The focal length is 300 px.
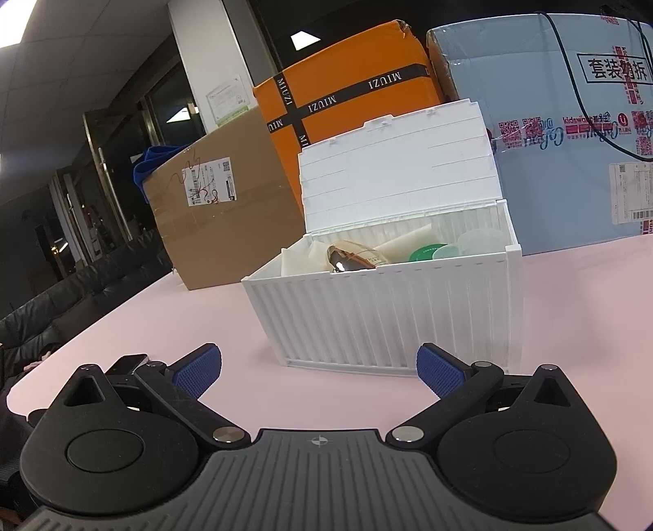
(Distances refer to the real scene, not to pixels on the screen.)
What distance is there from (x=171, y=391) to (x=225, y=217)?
1.608 feet

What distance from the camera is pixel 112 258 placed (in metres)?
1.85

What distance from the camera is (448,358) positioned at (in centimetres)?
10.3

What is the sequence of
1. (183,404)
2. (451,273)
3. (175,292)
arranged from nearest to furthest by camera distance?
(183,404) → (451,273) → (175,292)

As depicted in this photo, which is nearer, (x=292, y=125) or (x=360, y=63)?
(x=360, y=63)

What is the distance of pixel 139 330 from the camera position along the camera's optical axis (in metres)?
0.55

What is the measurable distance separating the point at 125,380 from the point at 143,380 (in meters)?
0.01

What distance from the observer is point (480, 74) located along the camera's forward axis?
23.9 centimetres

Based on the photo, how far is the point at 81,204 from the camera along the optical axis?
345.6cm

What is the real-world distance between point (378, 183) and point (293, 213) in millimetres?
203

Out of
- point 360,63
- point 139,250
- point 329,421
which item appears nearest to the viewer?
point 329,421

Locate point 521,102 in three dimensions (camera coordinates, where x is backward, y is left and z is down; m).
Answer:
(-0.233, -0.220, -0.183)

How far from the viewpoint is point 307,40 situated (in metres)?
2.83

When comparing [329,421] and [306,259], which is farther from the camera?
[306,259]

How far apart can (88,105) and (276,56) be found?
2405 millimetres

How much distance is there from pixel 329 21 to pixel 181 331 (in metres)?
3.75

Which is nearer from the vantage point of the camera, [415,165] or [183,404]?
[183,404]

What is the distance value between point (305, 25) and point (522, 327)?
3.75 meters

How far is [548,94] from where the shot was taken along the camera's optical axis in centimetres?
21.4

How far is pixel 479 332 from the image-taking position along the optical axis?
17.1cm

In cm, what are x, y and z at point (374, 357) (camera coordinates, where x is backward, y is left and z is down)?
(-22.5, -4.4, 6.4)

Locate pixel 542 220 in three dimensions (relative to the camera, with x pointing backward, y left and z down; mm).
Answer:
(-278, -261, -61)

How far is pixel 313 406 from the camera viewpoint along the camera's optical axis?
22.2 centimetres
